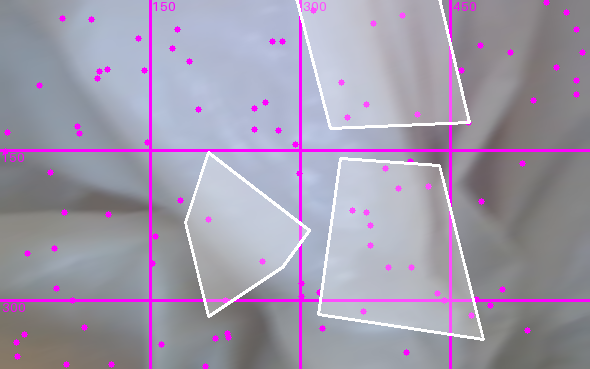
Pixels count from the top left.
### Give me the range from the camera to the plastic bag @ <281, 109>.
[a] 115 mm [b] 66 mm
[b]

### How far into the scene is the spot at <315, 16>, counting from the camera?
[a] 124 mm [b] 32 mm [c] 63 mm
[c]

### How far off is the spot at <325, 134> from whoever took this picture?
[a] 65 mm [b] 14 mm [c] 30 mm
[a]

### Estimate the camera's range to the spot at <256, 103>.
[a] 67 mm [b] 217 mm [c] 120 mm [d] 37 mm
[a]

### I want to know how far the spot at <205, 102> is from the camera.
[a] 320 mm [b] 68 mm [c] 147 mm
[b]

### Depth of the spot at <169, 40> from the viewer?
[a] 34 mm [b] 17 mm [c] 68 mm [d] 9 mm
[c]

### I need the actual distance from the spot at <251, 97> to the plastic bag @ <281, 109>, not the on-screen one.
4 mm

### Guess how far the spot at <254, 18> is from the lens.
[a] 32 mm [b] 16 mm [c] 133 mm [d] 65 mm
[d]

